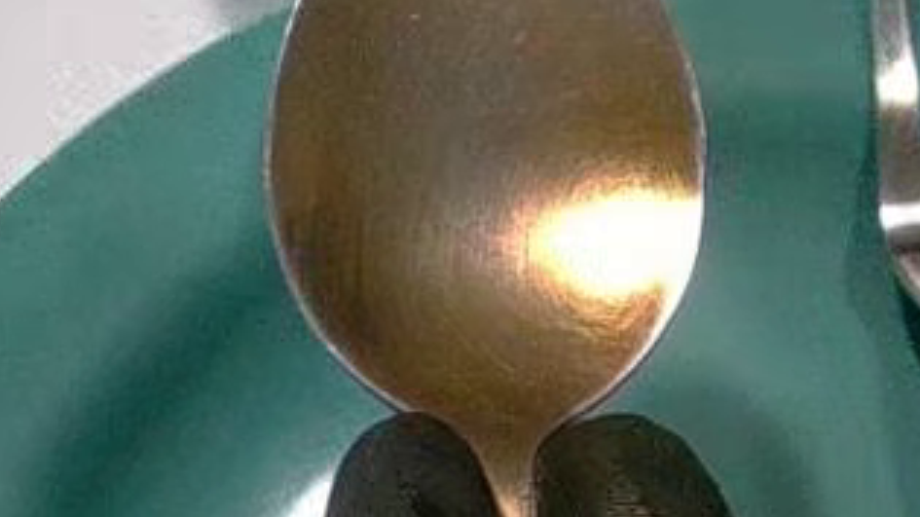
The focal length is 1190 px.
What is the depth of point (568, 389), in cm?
10.9
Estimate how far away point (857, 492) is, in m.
0.13
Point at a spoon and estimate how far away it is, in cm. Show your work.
Position in the image: (489, 132)
Endpoints: (280, 65), (683, 290)
Size in pixels = sqrt((683 - 280)**2 + (290 - 65)**2) = 462 px
True size ~ 4.3 cm
Depth = focal length * true size / size in pixels = 1190 * 4.3 / 462 = 11.1 cm
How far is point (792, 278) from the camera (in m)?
0.14
